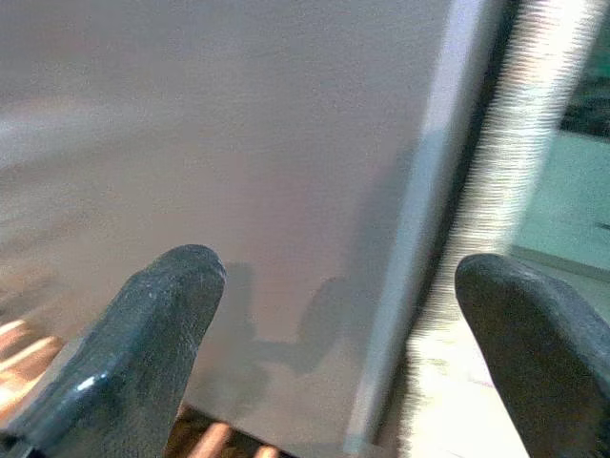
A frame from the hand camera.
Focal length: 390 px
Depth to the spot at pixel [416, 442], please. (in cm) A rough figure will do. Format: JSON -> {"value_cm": 22}
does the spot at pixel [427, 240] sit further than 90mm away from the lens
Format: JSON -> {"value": true}
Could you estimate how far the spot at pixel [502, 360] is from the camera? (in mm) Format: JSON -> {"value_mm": 81}
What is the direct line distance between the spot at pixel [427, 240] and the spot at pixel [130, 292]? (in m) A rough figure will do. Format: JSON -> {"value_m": 0.13}
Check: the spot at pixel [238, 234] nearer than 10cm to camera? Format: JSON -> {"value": false}
